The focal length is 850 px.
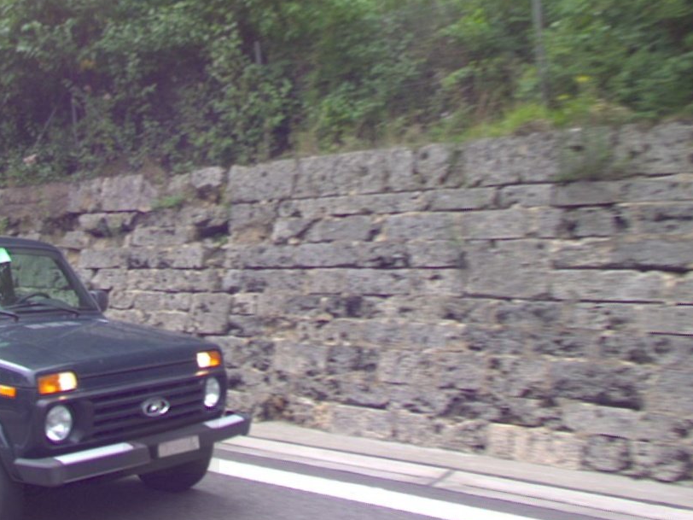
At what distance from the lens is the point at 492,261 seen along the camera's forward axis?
6.34 metres

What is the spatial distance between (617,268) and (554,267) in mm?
392

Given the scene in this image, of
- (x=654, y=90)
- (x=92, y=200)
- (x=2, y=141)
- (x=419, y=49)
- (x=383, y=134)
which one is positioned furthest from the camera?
(x=2, y=141)

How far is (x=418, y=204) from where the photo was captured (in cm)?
669

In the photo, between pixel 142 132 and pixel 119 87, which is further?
pixel 119 87

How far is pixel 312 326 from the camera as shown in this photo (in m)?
6.95

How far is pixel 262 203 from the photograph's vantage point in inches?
295

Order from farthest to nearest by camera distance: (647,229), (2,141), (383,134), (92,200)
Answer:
(2,141) → (92,200) → (383,134) → (647,229)

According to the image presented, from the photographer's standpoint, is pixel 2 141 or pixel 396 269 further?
pixel 2 141

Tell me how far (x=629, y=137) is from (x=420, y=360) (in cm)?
202

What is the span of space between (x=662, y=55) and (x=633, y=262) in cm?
145

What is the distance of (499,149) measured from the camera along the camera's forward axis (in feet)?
21.4

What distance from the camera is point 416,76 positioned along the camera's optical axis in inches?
319

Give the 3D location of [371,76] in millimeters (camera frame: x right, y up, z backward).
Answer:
(207, 1587, -7739)

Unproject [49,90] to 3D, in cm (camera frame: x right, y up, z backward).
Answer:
(-332, 187, -915)

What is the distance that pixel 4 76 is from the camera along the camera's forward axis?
29.3ft

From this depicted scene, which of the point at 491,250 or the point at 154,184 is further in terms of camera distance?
the point at 154,184

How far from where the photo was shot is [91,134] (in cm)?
922

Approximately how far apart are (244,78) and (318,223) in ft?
5.78

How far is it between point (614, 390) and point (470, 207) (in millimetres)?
1550

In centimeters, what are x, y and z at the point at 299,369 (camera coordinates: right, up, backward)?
(-38, -85, -686)

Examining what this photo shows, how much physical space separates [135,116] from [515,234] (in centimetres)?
433

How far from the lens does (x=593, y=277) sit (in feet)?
19.8
